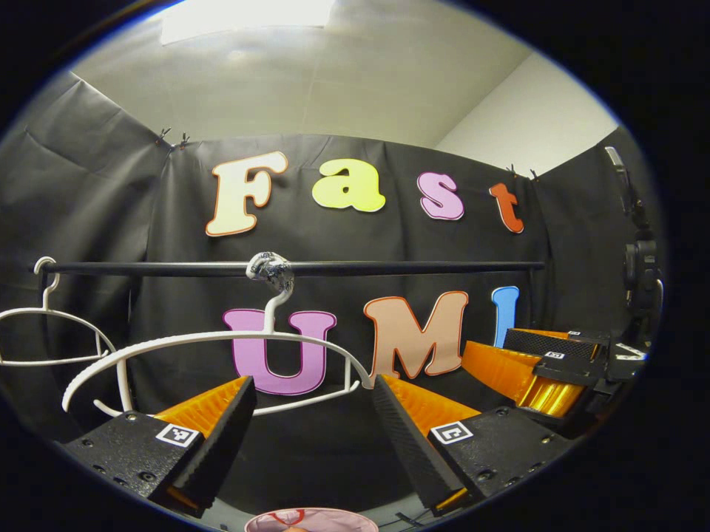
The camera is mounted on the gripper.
Which of the two, the point at (319, 315) or the point at (354, 130), is further from the camera?

the point at (354, 130)

Please tell me the depth of the black rail seen at (359, 268) as seen from the camera.

approx. 25.5 cm

